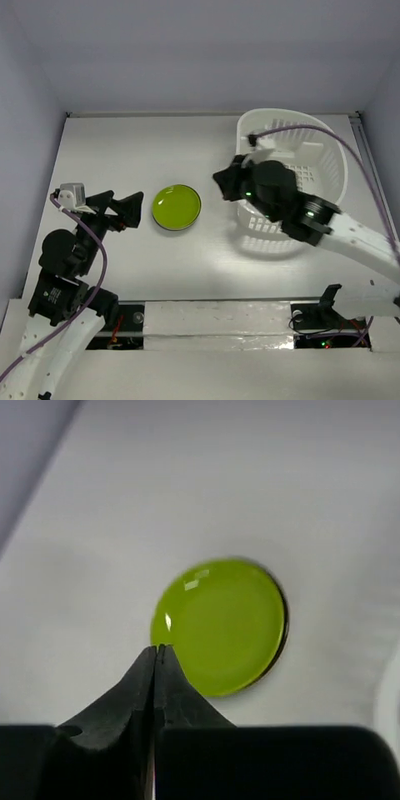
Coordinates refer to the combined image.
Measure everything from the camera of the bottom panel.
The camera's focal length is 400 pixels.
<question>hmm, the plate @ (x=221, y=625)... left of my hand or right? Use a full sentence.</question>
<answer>Horizontally, the plate @ (x=221, y=625) is offset from the gripper to the right.</answer>
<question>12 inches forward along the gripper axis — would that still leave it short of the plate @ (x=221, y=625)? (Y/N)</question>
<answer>N</answer>
